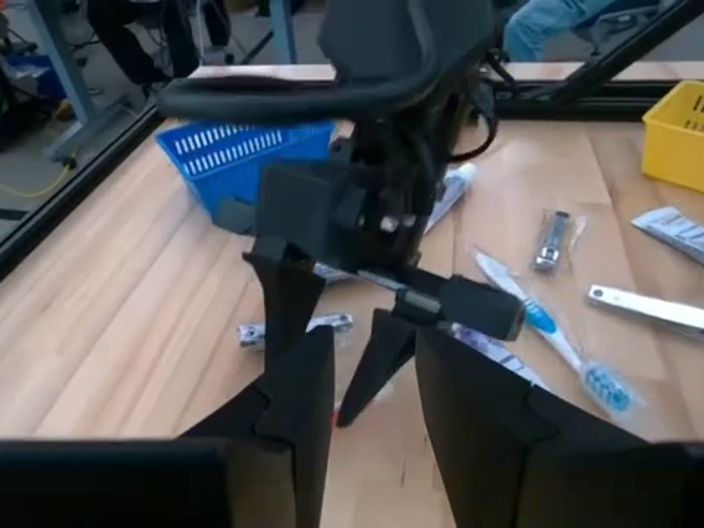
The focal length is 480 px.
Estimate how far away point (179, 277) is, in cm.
40.1
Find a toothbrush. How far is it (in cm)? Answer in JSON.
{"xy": [609, 389], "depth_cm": 28.0}
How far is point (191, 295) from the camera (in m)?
0.38
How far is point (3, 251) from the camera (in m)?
0.43
